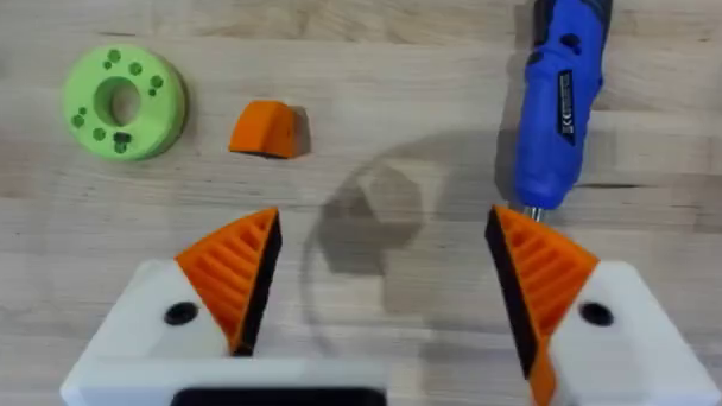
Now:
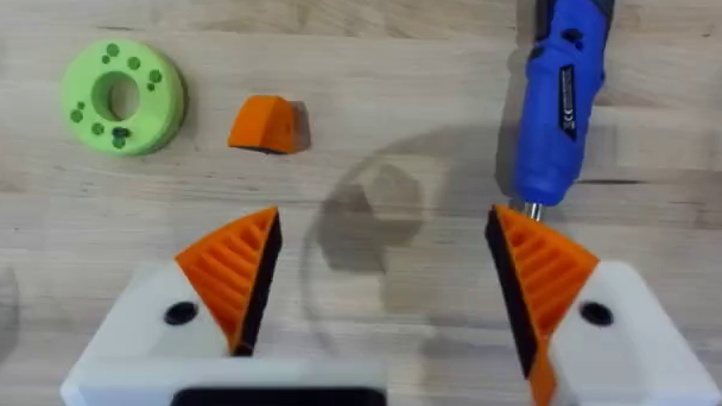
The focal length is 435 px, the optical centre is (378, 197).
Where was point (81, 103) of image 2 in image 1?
[82, 109]
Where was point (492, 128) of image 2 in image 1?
[491, 133]
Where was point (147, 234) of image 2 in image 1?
[148, 238]
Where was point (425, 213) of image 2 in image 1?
[425, 216]
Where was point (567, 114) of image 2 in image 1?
[565, 118]
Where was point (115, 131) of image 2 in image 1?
[117, 136]
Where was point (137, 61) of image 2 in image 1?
[138, 66]
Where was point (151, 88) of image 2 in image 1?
[152, 93]
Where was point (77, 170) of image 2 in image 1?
[78, 174]
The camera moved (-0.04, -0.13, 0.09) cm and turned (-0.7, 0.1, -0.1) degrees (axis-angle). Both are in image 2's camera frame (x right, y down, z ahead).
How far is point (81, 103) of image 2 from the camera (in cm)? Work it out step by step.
In image 1: (82, 109)
Lens distortion: small
With the camera's turn undone = (82, 109) rotated by (0.7, -0.1, 0.1) degrees = (80, 103)
Shift in x = 80 - 81 = -1 px, too small to triangulate
Estimated depth: about 33.2 cm
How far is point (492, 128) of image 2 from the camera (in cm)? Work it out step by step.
In image 1: (491, 133)
Lens distortion: small
With the camera's turn undone = (491, 133) rotated by (0.7, -0.1, 0.1) degrees = (491, 128)
Shift in x = 491 - 492 = -1 px, too small to triangulate
Estimated depth: about 34.0 cm
